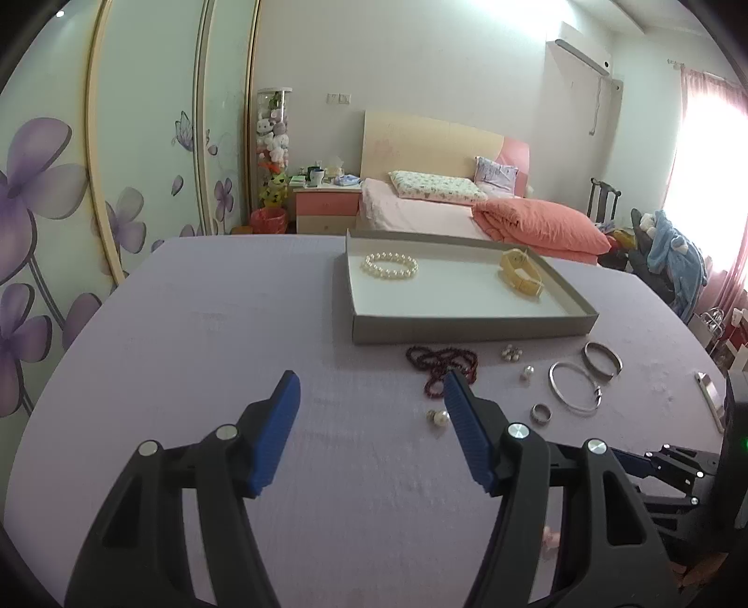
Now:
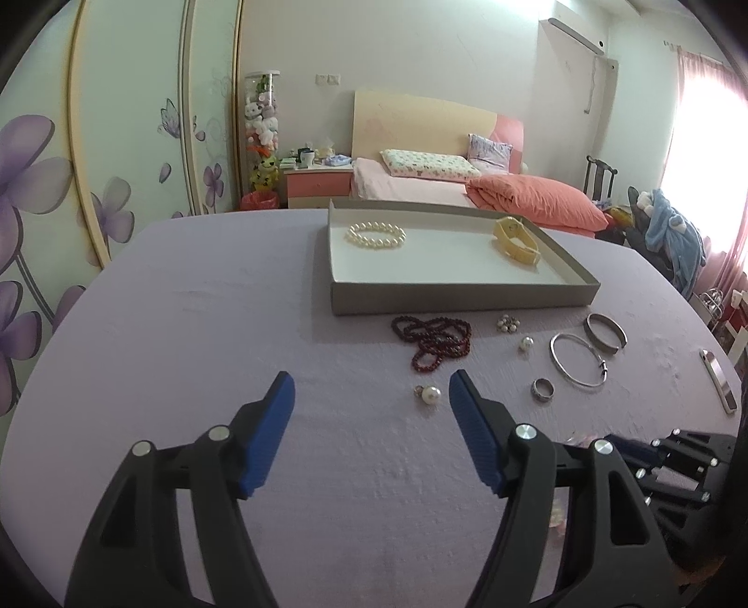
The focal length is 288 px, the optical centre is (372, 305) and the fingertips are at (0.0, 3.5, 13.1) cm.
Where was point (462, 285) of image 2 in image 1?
[470, 319]
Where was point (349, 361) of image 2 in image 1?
[367, 386]
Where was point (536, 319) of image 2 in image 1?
[537, 348]
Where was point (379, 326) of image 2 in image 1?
[394, 355]
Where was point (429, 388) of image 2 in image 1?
[440, 413]
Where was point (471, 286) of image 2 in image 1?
[478, 320]
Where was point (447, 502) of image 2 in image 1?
[455, 512]
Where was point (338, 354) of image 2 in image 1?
[357, 380]
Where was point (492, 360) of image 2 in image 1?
[495, 387]
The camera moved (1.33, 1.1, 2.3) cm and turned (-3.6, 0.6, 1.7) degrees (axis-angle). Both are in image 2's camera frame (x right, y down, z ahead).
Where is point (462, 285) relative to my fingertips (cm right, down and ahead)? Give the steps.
Same point in image 1: (470, 319)
Lens distortion: too large to triangulate
Depth by eye: about 24.5 cm
Right of the camera: about 7.9 cm
Down from the camera: about -1.8 cm
Offset = (right, down, depth) - fingertips = (7.9, -1.8, 24.5) - (0.0, 3.5, 13.1) = (7.9, -5.3, 11.4) cm
Between the fingers? no
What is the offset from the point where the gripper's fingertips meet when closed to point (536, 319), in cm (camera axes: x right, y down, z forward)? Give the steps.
Same point in image 1: (537, 348)
Lens distortion: too large to triangulate
Depth by eye: about 27.1 cm
Right of the camera: about 17.5 cm
Down from the camera: about 1.5 cm
Offset = (right, down, depth) - fingertips = (17.5, 1.5, 27.1) - (0.0, 3.5, 13.1) = (17.5, -2.0, 14.0) cm
Between the fingers? no
